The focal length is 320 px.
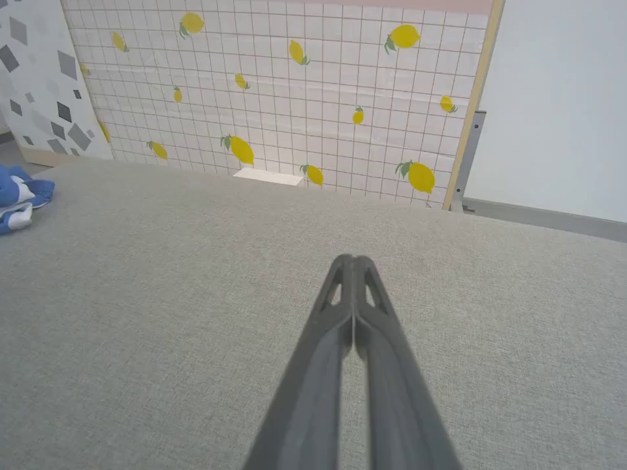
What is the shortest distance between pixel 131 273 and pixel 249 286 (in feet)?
0.402

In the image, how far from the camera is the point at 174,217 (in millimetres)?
424

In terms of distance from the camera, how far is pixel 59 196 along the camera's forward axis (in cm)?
48.4

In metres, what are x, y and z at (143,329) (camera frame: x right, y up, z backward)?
(-0.142, -0.080, -0.285)

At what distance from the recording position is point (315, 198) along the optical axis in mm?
479

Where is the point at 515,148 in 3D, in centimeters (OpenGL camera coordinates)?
(62.9, 26.9, -94.5)

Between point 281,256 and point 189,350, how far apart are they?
131 millimetres

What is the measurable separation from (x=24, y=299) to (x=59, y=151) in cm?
136.5

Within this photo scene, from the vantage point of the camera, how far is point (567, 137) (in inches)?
34.58

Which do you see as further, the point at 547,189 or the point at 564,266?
the point at 547,189

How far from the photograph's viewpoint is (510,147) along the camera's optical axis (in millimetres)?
947

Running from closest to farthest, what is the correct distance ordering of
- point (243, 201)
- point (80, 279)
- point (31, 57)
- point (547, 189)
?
point (80, 279) < point (243, 201) < point (547, 189) < point (31, 57)

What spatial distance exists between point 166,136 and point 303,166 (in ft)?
1.642

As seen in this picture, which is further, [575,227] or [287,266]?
[575,227]

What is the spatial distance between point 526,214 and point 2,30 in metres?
1.907

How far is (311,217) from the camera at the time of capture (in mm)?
430

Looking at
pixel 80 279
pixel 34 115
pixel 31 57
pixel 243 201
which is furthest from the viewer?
pixel 34 115

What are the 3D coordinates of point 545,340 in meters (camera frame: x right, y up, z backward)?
(0.201, -0.092, -0.261)

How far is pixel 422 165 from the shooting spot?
0.899 m

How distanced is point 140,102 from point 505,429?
4.187 feet

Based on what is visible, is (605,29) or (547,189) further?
(547,189)

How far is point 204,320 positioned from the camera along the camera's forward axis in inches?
11.39

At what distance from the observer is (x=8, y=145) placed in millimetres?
1691
